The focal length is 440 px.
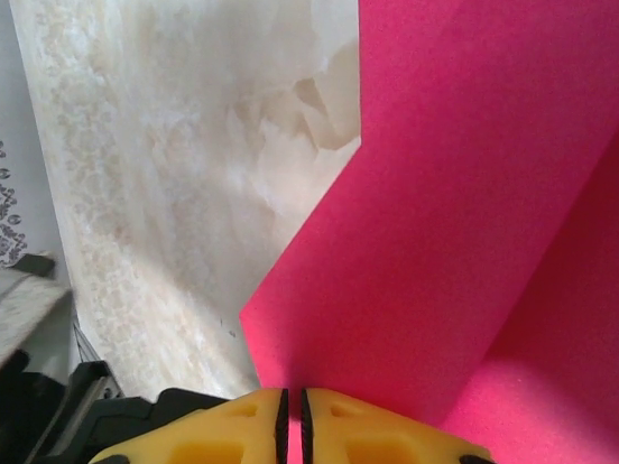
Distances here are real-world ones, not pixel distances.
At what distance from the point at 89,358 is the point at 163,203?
0.442 m

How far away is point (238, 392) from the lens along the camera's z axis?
214mm

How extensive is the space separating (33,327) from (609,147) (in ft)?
0.379

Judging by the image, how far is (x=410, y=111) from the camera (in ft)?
0.291

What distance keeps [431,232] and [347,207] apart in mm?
18

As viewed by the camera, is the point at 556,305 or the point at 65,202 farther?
the point at 65,202

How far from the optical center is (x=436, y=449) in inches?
2.54

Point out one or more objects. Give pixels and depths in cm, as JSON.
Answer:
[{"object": "sheet", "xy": [472, 193], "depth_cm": 8.4}]

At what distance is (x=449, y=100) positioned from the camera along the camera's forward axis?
0.277 feet

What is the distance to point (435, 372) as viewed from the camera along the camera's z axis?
0.095 m

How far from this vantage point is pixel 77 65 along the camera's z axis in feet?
1.019

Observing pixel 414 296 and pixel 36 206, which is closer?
pixel 414 296

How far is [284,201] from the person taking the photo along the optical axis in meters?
0.149

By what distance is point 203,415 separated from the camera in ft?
0.246

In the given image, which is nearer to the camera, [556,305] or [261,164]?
[556,305]

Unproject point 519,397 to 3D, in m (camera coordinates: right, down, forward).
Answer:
(0.045, 0.035, 0.095)

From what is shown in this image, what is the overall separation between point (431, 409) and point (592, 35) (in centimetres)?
7.8

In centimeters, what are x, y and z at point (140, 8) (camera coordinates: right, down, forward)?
(-8.0, -10.6, 20.6)
